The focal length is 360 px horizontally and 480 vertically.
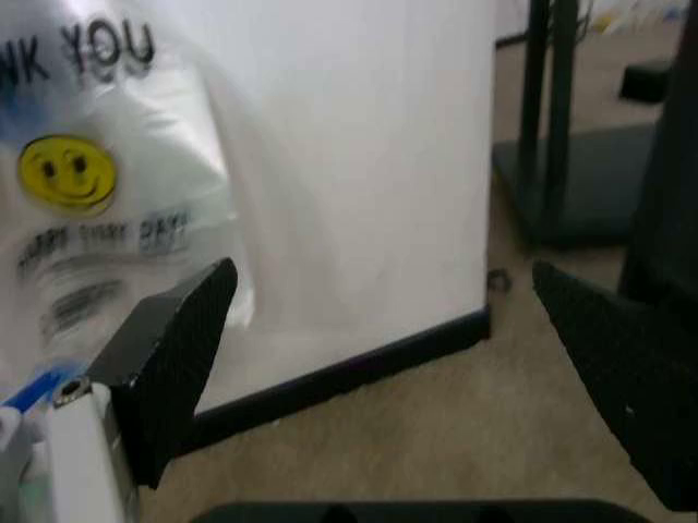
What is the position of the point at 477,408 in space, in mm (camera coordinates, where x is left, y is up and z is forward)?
(-203, -165, 539)

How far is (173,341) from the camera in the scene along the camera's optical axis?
0.083m

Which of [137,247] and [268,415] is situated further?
[268,415]

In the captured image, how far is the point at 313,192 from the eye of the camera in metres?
0.466

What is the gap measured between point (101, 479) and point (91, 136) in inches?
14.90

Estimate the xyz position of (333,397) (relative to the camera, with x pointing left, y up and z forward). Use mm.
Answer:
(19, -167, 595)

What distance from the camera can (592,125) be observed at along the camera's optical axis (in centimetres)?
127.5

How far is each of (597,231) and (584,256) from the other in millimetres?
45

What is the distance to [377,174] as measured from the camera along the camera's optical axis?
47.7 centimetres

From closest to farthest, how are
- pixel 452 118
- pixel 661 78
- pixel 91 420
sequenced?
1. pixel 91 420
2. pixel 452 118
3. pixel 661 78

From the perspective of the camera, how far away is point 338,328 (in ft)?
1.813

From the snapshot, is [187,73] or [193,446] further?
[193,446]

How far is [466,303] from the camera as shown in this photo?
59.5 cm

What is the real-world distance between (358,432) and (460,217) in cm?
29.1

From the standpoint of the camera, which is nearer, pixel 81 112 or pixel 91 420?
pixel 91 420

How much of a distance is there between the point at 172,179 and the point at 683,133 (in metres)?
0.559

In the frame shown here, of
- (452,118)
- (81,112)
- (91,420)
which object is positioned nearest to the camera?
(91,420)

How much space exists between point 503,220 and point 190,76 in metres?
0.779

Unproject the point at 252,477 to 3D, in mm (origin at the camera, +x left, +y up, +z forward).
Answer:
(135, -235, 519)

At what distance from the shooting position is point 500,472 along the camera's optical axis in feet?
1.531

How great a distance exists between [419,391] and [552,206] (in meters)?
0.477

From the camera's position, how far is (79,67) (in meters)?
0.328

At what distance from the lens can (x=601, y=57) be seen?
1910 mm
